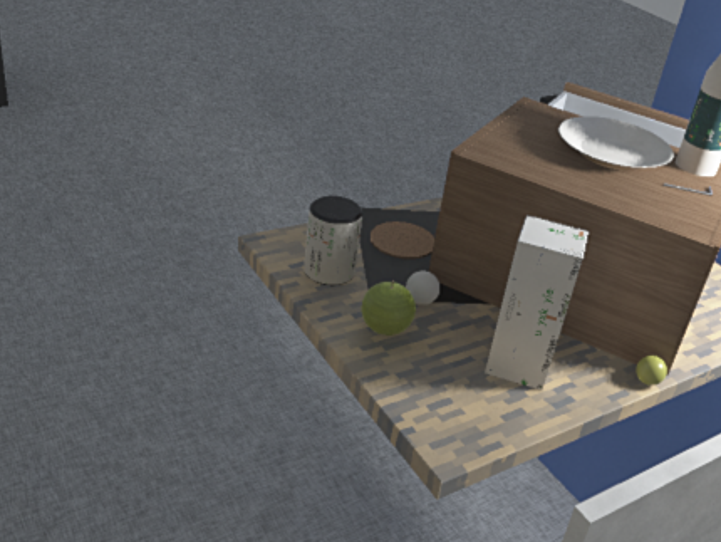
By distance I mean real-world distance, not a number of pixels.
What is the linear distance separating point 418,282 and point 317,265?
0.472ft

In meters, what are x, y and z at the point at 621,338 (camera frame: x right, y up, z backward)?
(0.355, -0.092, -1.110)

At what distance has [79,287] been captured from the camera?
2616 millimetres

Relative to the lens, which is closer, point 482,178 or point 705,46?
point 482,178

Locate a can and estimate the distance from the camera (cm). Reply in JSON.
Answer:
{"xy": [332, 240], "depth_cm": 114.5}

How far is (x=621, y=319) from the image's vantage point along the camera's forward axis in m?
1.097

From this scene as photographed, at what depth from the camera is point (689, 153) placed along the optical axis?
115.2cm

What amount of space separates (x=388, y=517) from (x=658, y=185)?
118.2 cm

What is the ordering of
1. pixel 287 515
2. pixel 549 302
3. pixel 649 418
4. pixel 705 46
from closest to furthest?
pixel 549 302 → pixel 705 46 → pixel 649 418 → pixel 287 515

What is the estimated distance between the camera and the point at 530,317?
1.001 metres

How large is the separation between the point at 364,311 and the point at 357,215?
0.466 ft

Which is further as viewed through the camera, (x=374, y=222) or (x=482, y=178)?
(x=374, y=222)

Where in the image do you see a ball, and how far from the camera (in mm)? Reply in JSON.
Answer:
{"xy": [651, 370], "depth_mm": 1059}

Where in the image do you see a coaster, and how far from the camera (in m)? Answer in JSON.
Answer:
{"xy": [403, 240], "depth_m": 1.308}

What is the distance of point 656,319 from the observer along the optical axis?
107.0 centimetres

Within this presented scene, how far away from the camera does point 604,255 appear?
1069 mm

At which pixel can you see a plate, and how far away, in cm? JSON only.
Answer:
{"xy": [616, 143], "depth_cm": 120.9}

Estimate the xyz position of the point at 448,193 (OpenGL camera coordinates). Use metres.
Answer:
(0.123, 0.108, -1.152)

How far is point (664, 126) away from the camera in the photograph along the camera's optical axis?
54.80 inches

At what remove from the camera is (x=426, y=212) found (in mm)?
1402

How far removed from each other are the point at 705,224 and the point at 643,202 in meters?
0.083
